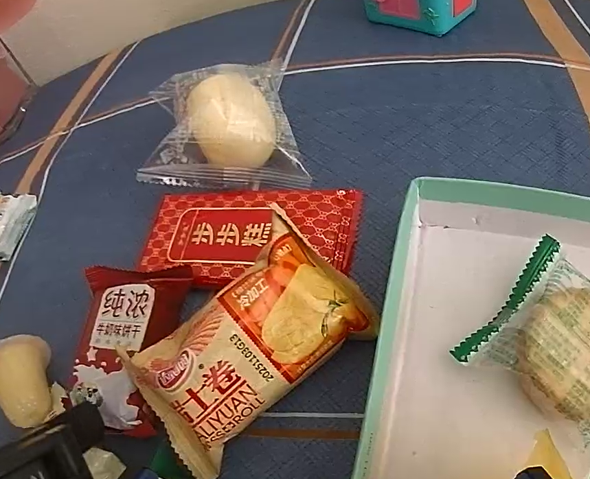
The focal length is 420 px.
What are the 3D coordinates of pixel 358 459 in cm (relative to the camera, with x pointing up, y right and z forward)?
(-6.6, 1.9, 11.4)

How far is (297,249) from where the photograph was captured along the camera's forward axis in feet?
0.504

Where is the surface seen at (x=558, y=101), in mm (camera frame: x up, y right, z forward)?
(94, 152, 212)

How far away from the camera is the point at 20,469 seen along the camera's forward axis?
0.086 metres

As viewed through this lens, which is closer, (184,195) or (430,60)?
(184,195)

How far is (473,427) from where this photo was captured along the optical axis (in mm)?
133

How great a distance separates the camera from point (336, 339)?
5.87 inches

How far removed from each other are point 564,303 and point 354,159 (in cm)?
12.8

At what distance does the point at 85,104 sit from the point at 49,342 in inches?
10.07

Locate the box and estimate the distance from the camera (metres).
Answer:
(397, 287), 0.145 metres

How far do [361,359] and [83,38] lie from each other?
1.731 feet

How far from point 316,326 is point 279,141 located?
0.105m

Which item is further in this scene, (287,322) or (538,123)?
(538,123)

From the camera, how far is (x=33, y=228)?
285 millimetres

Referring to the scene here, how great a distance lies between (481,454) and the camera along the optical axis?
0.127 meters

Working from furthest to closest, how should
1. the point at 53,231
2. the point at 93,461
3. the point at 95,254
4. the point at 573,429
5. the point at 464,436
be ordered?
the point at 53,231, the point at 95,254, the point at 93,461, the point at 464,436, the point at 573,429

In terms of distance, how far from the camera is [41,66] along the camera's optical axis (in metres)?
0.478

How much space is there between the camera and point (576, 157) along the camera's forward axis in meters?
0.188
